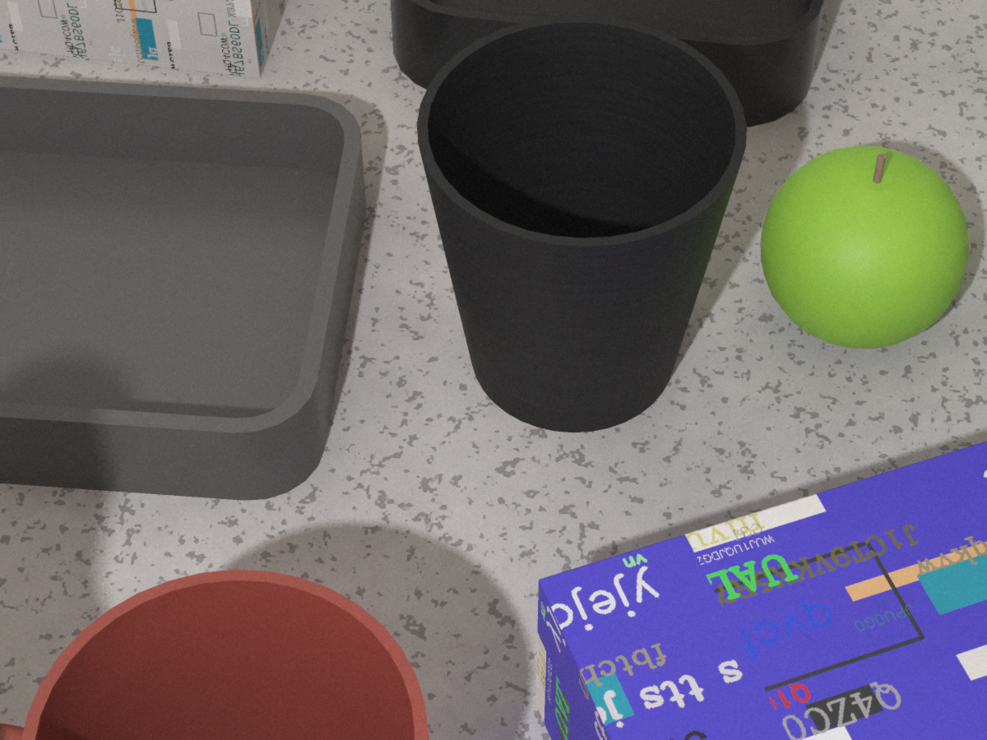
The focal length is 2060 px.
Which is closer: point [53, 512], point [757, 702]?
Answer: point [757, 702]
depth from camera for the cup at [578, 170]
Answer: approx. 24.9 inches
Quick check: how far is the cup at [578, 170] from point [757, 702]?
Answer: approx. 7.9 inches
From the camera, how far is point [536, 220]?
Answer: approx. 25.3 inches
